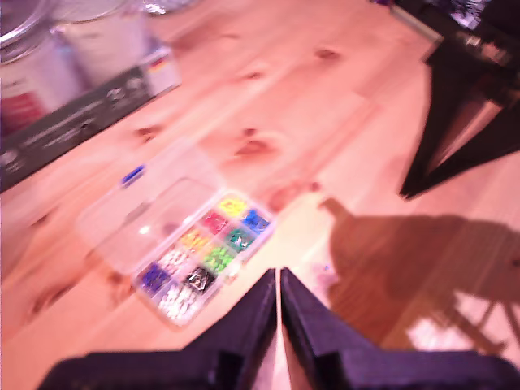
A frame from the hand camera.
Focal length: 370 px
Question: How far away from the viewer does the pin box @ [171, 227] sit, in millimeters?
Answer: 362 millimeters.

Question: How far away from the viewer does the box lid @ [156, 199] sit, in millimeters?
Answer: 384 millimeters.

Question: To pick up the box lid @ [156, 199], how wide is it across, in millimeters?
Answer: 71 millimeters.

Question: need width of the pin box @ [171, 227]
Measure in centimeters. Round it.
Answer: 13 centimeters.

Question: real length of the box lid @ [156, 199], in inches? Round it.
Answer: 6 inches.

